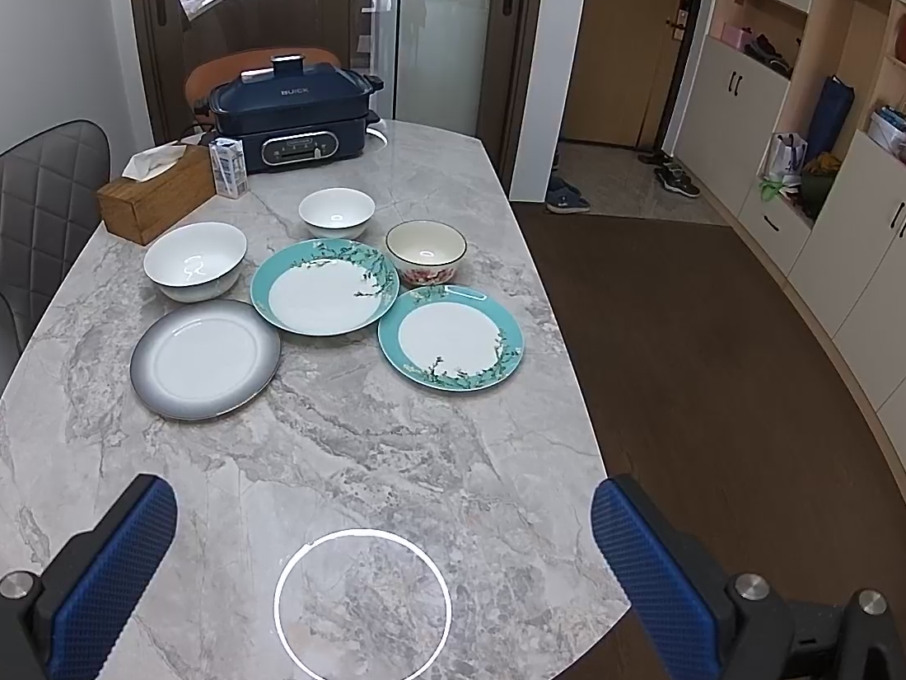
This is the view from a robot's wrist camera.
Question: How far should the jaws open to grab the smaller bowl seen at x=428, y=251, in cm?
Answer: 11.5

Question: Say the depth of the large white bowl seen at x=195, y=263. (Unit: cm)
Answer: 78.1

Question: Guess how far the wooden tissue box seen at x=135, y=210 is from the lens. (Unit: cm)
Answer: 78.8

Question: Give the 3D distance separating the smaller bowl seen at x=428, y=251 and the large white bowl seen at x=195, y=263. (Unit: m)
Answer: 0.374

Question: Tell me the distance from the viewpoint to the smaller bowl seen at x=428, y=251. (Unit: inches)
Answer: 29.9

